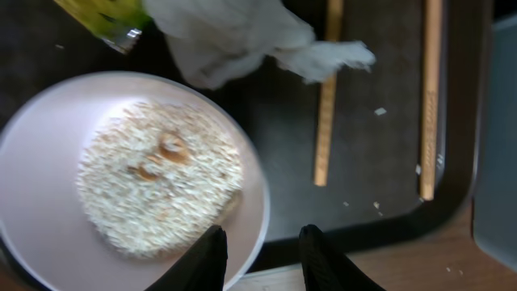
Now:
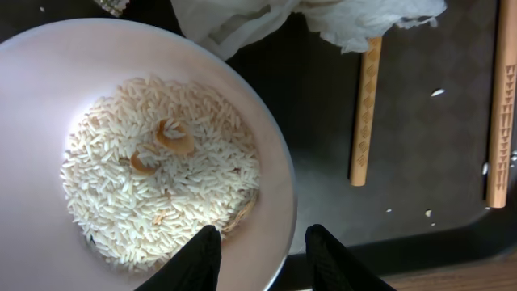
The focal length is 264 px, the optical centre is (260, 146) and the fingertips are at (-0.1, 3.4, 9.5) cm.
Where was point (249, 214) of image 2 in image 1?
[234, 210]
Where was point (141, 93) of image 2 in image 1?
[144, 114]
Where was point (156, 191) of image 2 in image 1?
[159, 194]
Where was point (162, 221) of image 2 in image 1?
[164, 217]
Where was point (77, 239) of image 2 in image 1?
[93, 234]
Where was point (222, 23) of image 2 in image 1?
[210, 61]
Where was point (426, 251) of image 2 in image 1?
[375, 235]
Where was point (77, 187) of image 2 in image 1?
[92, 192]
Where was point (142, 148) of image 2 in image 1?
[147, 159]
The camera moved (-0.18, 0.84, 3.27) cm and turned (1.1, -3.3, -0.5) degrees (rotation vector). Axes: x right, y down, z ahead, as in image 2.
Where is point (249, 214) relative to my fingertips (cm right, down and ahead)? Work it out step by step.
In image 1: (234, 210)
Lens distortion: small
Corrected for the turn = (234, 210) rotated by (-1.1, 3.3, 0.5) degrees = (249, 215)
Disparity in y = 215 - 214 = 1 px, too small to triangulate
Depth by eye ≈ 12.6 cm
Right of the camera = (x - centre x) * depth / focal length = (249 - 260) * 12.6 / 264 = -0.5 cm
Down from the camera = (y - centre y) * depth / focal length = (214 - 146) * 12.6 / 264 = 3.2 cm
Offset = (right, down, depth) - fingertips = (-0.5, 3.2, 12.6) - (-0.1, 3.4, 9.5) = (-0.4, -0.2, 3.1) cm
Is that point where the fingertips would close? no
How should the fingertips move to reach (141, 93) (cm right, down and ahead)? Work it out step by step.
In image 1: (144, 114)
Lens distortion: small
Corrected for the turn = (144, 114) rotated by (-1.1, 3.3, 0.5) degrees = (162, 119)
Disparity in y = 119 - 93 = 26 px
Pixels from centre = 119 - 146 = -27 px
Depth = (focal length * move down - pixels from centre * move ahead) / disparity = (264 * 0.84 - (-27) * 3.27) / 26 = (221.76 - (-88.29)) / 26 = 310.05 / 26 = 11.9 cm
Right of the camera = (x - centre x) * depth / focal length = (141 - 260) * 11.9 / 264 = -5.4 cm
Down from the camera = (y - centre y) * depth / focal length = (93 - 146) * 11.9 / 264 = -2.4 cm
Offset = (right, down, depth) - fingertips = (-5.4, -2.4, 11.9) - (-0.1, 3.4, 9.5) = (-5.3, -5.8, 2.4) cm
Is that point where the fingertips would close? no
